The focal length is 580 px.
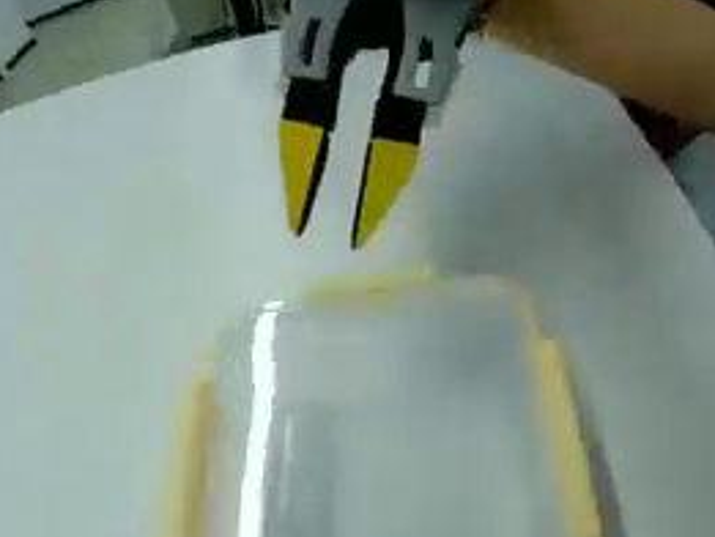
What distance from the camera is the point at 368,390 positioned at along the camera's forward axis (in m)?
0.30

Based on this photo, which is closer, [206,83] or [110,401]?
[110,401]

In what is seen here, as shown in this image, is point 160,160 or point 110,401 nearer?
point 110,401

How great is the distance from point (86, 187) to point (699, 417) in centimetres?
52.5

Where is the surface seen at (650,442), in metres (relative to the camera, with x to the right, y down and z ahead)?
(0.146, 0.081, 0.248)

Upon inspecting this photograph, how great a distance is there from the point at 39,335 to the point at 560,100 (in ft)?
1.51

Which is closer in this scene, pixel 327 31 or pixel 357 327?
pixel 327 31

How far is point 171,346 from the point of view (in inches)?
13.51

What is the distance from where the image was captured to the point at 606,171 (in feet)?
1.28

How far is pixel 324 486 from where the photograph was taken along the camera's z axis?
263 millimetres

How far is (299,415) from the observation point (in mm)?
294

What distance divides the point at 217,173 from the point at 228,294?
0.15 meters

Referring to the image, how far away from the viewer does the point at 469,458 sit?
0.26 meters

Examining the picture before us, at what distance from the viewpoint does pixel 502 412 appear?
0.904 ft

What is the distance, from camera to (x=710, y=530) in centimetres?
21.0

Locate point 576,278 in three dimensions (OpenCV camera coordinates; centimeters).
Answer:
(13.1, 0.4, 32.6)

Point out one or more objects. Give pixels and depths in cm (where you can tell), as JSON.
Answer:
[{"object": "white table", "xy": [36, 319], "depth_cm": 38.5}, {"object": "clear plastic storage box", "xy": [376, 480]}]

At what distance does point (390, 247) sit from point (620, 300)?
14.8 centimetres
